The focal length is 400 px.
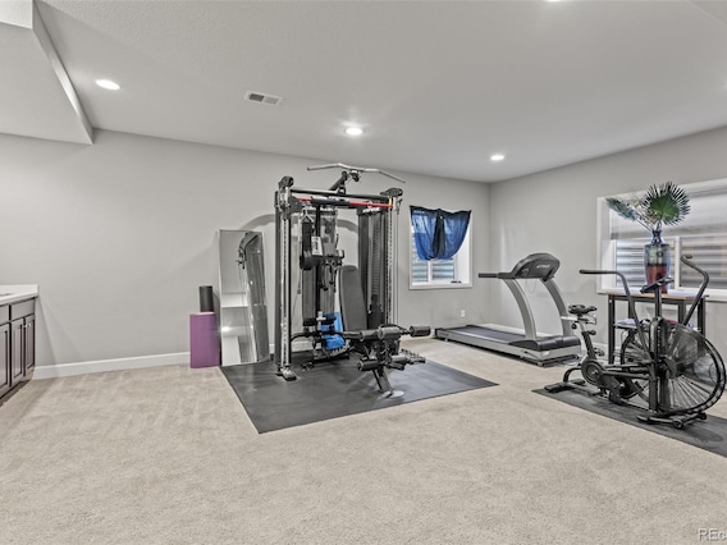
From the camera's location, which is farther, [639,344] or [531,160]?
[531,160]

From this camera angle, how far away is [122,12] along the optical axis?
2273 millimetres

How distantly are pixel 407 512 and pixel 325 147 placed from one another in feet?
13.3

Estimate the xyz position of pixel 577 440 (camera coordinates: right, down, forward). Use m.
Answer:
(1.38, 1.08, 2.56)

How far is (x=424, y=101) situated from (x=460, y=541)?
3192 mm

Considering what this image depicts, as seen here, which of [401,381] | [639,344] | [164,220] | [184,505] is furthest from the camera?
[164,220]

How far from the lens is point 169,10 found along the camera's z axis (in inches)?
89.1

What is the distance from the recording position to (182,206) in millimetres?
4682

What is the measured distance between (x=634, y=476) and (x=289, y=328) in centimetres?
306

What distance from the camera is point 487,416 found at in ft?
9.85

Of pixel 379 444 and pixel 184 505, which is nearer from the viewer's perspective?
pixel 184 505

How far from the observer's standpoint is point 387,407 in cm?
320

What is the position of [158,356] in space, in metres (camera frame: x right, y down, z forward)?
(-2.30, 0.94, 4.55)

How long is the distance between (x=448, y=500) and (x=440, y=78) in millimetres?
2822

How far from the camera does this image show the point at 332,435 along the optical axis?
2.68 meters

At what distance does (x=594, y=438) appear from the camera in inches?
102

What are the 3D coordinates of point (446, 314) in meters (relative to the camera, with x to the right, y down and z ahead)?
(1.34, 0.68, 6.50)

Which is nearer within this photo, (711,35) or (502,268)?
(711,35)

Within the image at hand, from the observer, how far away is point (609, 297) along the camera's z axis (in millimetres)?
4227

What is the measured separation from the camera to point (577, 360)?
4.83 meters

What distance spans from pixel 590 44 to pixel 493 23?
72 centimetres

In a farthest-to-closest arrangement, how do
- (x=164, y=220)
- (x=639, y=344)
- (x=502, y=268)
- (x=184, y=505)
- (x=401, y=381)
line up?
(x=502, y=268)
(x=164, y=220)
(x=401, y=381)
(x=639, y=344)
(x=184, y=505)

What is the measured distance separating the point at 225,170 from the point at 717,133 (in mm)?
5356
